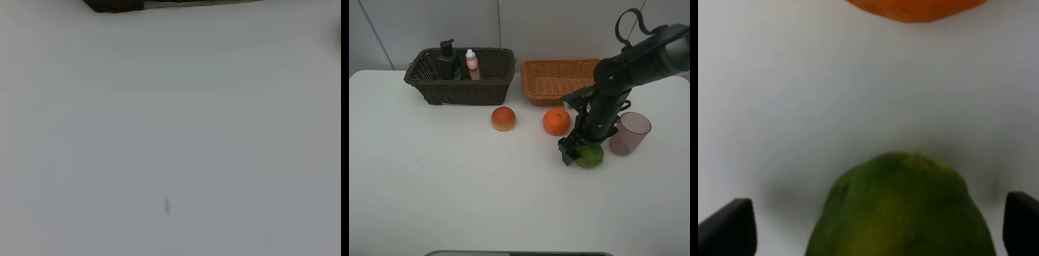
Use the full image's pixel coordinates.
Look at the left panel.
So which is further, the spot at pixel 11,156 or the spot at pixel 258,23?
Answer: the spot at pixel 258,23
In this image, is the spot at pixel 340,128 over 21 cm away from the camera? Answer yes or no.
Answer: yes
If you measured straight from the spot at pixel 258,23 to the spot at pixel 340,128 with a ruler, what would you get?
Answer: 12.3 cm
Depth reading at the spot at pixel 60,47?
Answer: 51.3 cm
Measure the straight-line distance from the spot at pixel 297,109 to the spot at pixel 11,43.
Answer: 23.9 cm
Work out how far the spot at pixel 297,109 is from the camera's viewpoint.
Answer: 48.7 cm
